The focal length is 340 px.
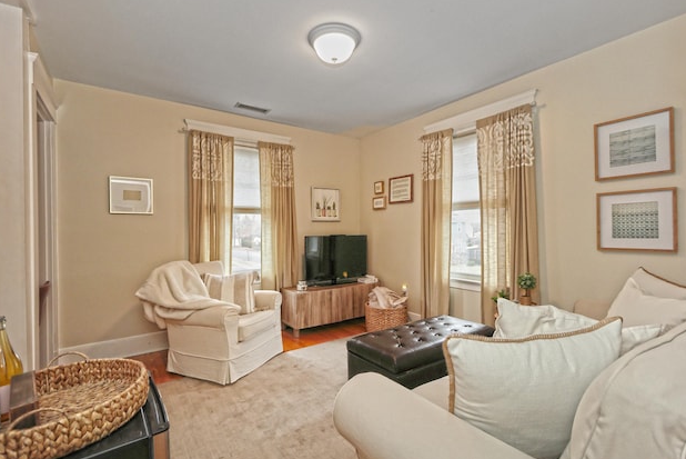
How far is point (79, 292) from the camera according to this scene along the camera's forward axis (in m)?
3.17

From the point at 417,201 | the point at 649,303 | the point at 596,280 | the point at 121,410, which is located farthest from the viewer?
the point at 417,201

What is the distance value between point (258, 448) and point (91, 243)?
2.57m

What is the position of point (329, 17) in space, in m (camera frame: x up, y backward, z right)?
(1.41, -2.24, -0.09)

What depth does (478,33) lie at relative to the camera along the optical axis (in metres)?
2.44

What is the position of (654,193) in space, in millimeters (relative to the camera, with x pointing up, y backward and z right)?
(252, -2393, 2214)

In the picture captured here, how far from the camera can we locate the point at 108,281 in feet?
10.8

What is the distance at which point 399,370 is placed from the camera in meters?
2.13

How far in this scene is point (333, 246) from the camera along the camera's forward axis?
443 centimetres

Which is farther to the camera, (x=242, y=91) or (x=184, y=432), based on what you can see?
(x=242, y=91)

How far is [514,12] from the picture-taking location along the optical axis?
7.26 feet

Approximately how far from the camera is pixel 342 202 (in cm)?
495

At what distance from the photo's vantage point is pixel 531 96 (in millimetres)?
3032

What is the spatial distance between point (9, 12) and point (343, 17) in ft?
5.92

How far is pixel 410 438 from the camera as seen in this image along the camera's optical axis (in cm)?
88

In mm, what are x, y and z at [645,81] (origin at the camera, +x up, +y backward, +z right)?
(1067, -2440, 2188)

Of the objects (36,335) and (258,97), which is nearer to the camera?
(36,335)

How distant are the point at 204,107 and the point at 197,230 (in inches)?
55.0

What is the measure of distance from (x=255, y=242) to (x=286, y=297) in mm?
783

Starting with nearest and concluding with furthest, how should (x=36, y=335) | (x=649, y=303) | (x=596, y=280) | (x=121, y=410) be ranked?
(x=121, y=410) → (x=649, y=303) → (x=36, y=335) → (x=596, y=280)

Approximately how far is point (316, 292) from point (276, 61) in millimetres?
2492

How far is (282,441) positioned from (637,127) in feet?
10.6

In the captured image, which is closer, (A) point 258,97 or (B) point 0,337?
(B) point 0,337
